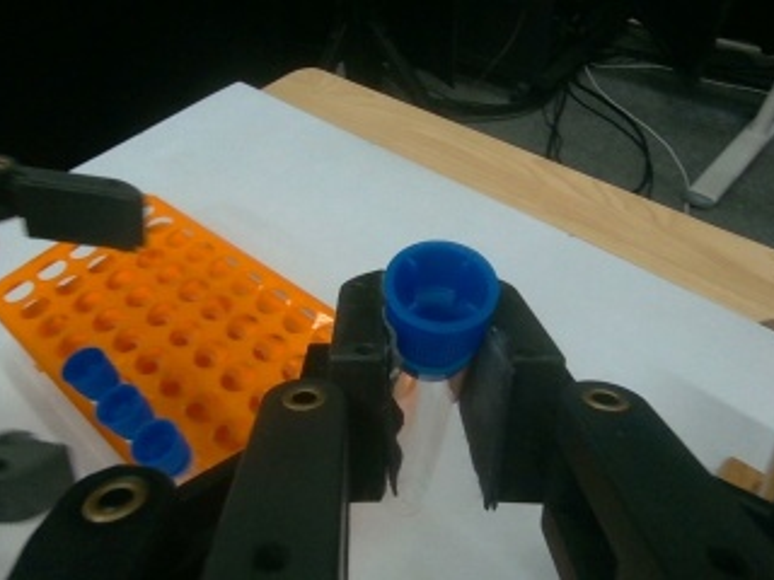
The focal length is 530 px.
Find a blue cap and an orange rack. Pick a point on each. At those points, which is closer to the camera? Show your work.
Blue cap: pixel (441, 300), depth ≈ 9.2 cm
Orange rack: pixel (160, 315), depth ≈ 30.6 cm
Comparison: 9.2 < 30.6
Closer: blue cap
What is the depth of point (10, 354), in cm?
35.0
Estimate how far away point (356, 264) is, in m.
0.380
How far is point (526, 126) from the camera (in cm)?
158.8
